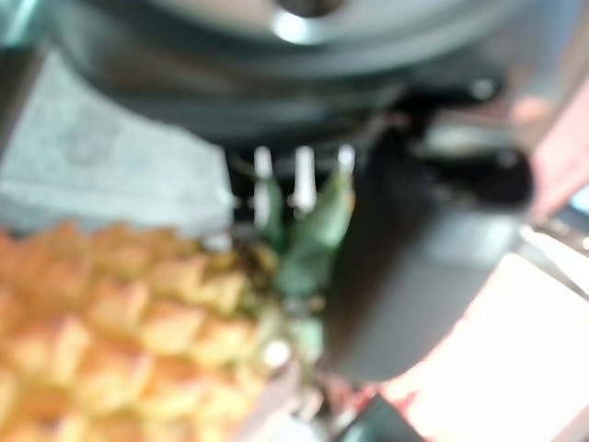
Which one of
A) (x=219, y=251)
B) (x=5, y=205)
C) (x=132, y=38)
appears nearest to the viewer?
(x=132, y=38)

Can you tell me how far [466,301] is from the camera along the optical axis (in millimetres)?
60

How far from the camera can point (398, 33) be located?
0.133ft

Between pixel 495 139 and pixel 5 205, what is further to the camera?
pixel 5 205

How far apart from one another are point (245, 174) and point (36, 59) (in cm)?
12.6

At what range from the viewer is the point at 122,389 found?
0.097 metres

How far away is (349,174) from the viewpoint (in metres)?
0.082

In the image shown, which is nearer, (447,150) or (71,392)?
(447,150)

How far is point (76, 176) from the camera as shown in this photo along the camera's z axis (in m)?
0.449

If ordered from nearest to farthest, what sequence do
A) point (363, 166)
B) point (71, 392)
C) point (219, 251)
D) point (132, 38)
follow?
point (132, 38), point (363, 166), point (71, 392), point (219, 251)

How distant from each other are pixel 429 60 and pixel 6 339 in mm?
140

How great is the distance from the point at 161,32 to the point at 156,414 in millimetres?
121

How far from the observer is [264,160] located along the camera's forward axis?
0.299ft

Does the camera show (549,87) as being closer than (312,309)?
Yes

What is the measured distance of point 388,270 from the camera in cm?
5.9

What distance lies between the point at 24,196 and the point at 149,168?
0.181 metres

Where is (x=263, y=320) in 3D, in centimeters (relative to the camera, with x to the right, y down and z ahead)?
(-2.1, 4.2, 13.0)

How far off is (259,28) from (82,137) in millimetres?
523

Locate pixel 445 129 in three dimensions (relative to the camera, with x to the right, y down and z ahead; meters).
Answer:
(0.025, -0.018, 0.050)

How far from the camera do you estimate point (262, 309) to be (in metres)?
0.130

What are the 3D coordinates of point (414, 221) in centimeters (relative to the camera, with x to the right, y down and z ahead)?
(2.0, -0.2, 5.1)

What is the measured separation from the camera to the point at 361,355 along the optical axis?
7.8cm

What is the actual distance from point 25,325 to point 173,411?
0.059m
